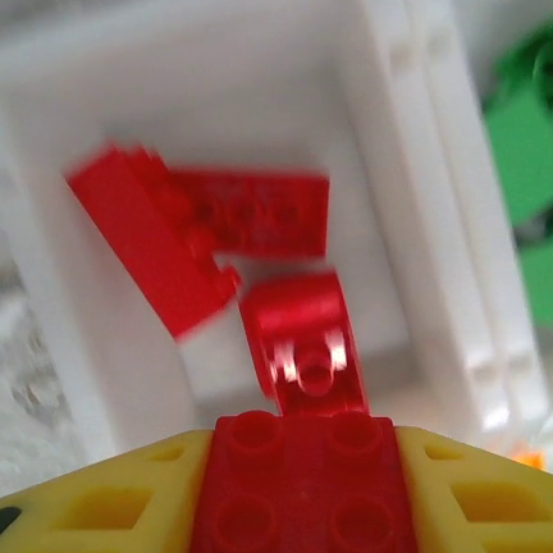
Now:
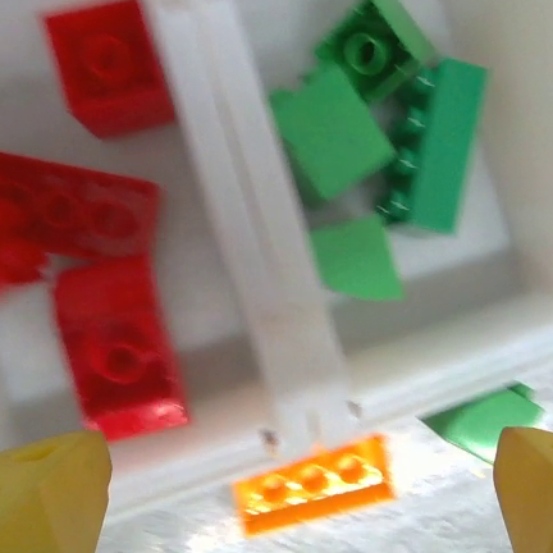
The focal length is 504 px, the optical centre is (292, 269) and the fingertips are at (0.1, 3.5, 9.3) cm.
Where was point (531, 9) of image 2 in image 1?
out of view
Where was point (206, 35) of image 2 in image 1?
[435, 91]
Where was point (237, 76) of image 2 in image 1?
[464, 131]
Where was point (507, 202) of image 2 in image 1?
out of view
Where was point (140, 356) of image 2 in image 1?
[330, 369]
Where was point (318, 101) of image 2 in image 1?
[507, 132]
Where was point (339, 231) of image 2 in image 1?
[529, 257]
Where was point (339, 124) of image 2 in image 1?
[526, 153]
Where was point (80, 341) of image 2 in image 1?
[275, 353]
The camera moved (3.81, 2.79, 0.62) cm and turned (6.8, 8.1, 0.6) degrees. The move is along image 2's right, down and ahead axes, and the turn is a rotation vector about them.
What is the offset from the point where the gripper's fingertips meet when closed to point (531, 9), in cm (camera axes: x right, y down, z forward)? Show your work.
Match in image 1: out of view, so can't triangulate
Depth: about 16.4 cm
Right of the camera: about 7.9 cm
Down from the camera: about -8.6 cm
Offset = (right, down, depth) - fingertips = (7.9, -8.6, 16.4) - (0.1, 3.5, 9.3) = (7.8, -12.1, 7.1) cm
Is that point where the fingertips would close? no
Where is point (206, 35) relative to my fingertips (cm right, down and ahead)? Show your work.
Match in image 1: (435, 91)
Lens distortion: small
Corrected for the turn = (435, 91) rotated by (-6.8, -8.1, -0.6) degrees = (356, 159)
Shift in x = 356 - 206 = 150 px
Pixels from centre = 356 - 292 = 64 px
Depth = (focal length * move right - pixels from centre * move ahead) / shift = (504 * 3.81 - 64 * 0.62) / 150 = (1920.24 - 39.68) / 150 = 1880.56 / 150 = 12.5 cm
Right of the camera = (x - centre x) * depth / focal length = (206 - 292) * 12.5 / 504 = -2.1 cm
Down from the camera = (y - centre y) * depth / focal length = (35 - 269) * 12.5 / 504 = -5.8 cm
Offset = (right, down, depth) - fingertips = (-2.1, -5.8, 12.5) - (0.1, 3.5, 9.3) = (-2.2, -9.3, 3.2) cm
Is that point where the fingertips would close? no
